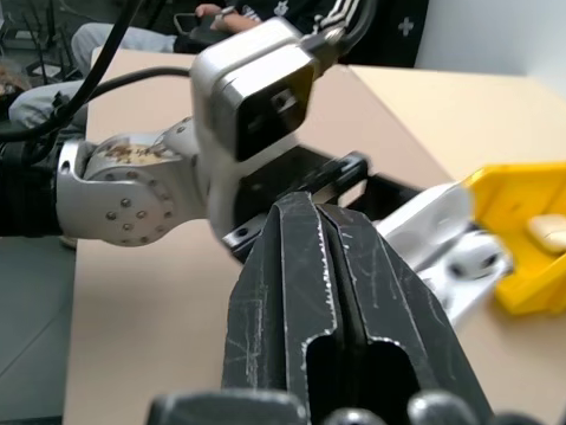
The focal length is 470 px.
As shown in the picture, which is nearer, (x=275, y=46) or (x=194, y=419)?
(x=194, y=419)

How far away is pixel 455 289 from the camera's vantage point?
0.153 metres

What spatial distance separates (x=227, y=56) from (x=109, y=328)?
0.696ft

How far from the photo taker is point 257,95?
0.169 meters

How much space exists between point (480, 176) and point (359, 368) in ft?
1.268

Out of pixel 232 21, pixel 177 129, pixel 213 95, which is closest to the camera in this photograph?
pixel 213 95

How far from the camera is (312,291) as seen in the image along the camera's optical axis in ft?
0.212

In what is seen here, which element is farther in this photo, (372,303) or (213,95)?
(213,95)

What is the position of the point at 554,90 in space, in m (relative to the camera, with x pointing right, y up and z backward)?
(0.479, 0.214, -0.807)

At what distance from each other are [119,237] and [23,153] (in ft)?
0.227

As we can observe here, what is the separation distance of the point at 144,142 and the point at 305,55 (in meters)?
0.126

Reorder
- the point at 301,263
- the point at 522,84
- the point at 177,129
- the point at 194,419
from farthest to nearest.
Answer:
the point at 522,84 > the point at 177,129 > the point at 301,263 > the point at 194,419

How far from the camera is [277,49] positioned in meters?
0.178

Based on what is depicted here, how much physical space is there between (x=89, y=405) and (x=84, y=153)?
14.2cm

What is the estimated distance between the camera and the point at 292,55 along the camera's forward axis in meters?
0.176

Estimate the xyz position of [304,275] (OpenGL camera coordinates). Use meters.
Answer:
(0.003, -0.009, -0.067)

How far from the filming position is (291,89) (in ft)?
0.593

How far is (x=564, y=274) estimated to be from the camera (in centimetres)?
34.2

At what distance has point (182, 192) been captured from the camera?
0.261 metres

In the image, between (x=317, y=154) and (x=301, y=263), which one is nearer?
(x=301, y=263)

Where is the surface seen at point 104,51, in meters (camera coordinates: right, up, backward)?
(-0.078, 0.070, -0.198)

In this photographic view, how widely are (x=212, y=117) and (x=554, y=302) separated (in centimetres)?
32.8

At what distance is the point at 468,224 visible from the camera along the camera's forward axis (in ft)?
0.538
